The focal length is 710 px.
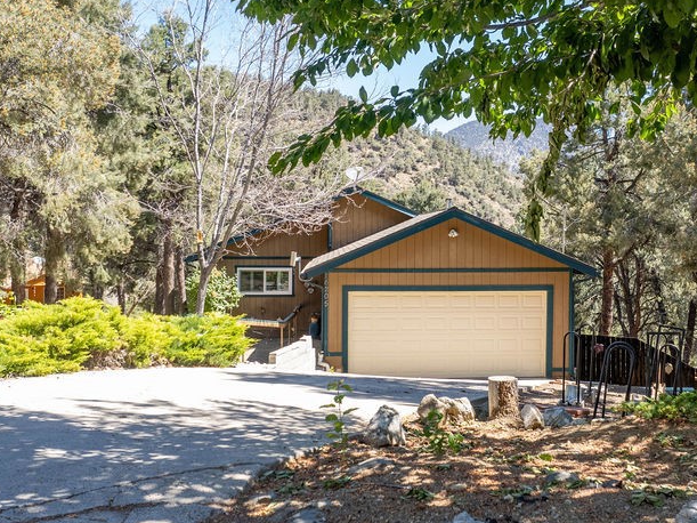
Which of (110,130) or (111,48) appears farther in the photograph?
(110,130)

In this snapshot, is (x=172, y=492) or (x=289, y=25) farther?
(x=289, y=25)

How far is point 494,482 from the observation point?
4651 mm

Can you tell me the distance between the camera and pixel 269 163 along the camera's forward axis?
455 centimetres

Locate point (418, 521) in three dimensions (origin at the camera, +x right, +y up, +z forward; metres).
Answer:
(0.41, -1.50, 4.19)

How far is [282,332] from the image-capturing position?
2120 cm

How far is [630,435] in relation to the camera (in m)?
5.60

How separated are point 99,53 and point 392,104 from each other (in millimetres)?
10511

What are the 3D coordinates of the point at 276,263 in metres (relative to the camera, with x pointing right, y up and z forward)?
(-2.15, -0.03, 22.29)

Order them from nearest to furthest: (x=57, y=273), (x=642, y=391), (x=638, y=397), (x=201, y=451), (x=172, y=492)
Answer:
(x=172, y=492), (x=201, y=451), (x=638, y=397), (x=642, y=391), (x=57, y=273)

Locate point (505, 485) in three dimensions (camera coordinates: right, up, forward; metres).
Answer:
(1.02, -1.44, 4.55)

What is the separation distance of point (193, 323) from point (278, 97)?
5379 millimetres

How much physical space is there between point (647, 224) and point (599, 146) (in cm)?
306

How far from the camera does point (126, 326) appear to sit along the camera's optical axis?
1191cm

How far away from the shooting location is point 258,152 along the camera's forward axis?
15644 millimetres

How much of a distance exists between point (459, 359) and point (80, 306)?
7.88 meters

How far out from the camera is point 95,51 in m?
13.4

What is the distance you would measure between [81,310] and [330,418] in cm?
667

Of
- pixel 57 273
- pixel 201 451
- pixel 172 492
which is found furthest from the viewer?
pixel 57 273

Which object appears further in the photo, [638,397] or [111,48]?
[111,48]

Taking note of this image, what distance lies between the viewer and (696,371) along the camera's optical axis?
15091 mm

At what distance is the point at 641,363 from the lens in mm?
13818

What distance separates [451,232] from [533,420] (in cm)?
935
